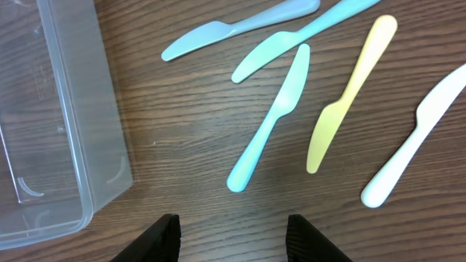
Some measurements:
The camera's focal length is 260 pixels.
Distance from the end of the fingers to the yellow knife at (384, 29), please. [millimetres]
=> 260 mm
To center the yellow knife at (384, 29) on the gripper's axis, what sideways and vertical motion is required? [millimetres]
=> Right: 152 mm, then up: 59 mm
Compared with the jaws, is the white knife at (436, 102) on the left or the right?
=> Right
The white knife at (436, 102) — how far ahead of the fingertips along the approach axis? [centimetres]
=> 17.3 cm
